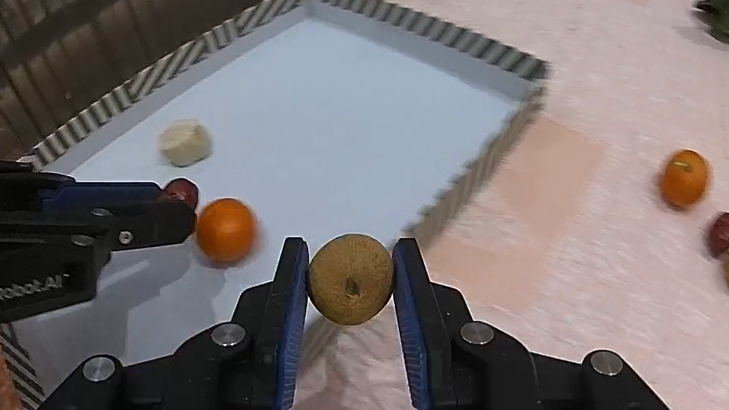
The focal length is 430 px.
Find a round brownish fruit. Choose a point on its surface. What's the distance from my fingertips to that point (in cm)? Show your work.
Where the fingertips would meet: at (344, 261), depth: about 12.9 cm
Round brownish fruit: at (350, 278), depth: about 10.8 cm
Ahead = object depth - fingertip depth = 10.8 - 12.9 = -2.1 cm
Right of the fingertips: about 0.1 cm
Down from the fingertips: about -0.1 cm
Straight-line distance = sqrt(ahead^2 + right^2 + down^2) = sqrt((-2.1)^2 + 0.1^2 + (-0.1)^2) = 2.1 cm
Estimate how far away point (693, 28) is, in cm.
32.6
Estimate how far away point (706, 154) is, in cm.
21.5
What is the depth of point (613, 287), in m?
0.170
